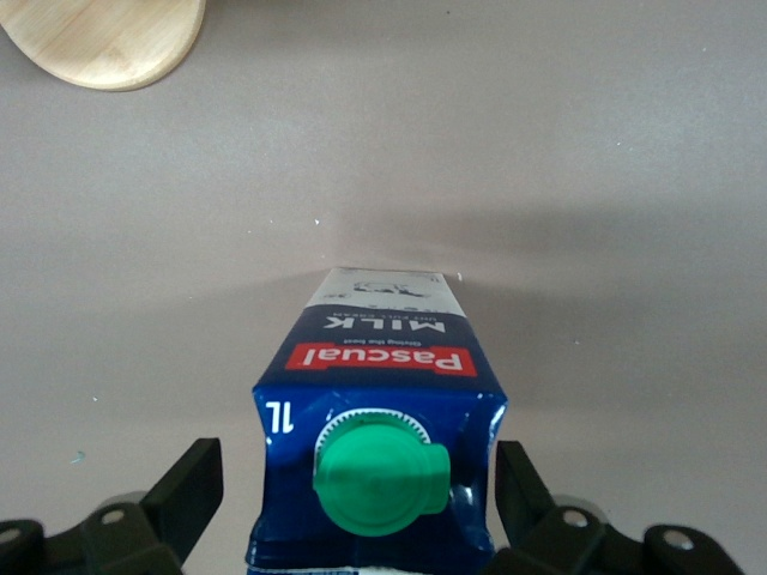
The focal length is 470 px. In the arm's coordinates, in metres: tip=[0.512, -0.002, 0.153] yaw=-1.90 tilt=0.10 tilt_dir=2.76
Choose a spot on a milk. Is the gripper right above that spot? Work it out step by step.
Milk: at (378, 330)
Spot straight below the gripper: (358, 468)
Error right in the picture ≈ 0.008 m
Error up in the picture ≈ 0.045 m
Picture right, in the arm's axes = (cos(yaw), sin(yaw)) = (cos(-1.90), sin(-1.90)) = (-0.323, -0.946)
Picture up, in the arm's axes = (-sin(yaw), cos(yaw)) = (0.946, -0.323)
Move = error right × picture right + error up × picture up = 0.008 × (-0.323, -0.946) + 0.045 × (0.946, -0.323) = (0.040, -0.022) m
Goal = tip + move = (0.512, -0.002) + (0.040, -0.022) = (0.552, -0.024) m
Distance to move = √(0.040² + (-0.022)²) = 0.046 m
Lined up (within 0.02 m)? 0.046 ≥ 0.02, so no
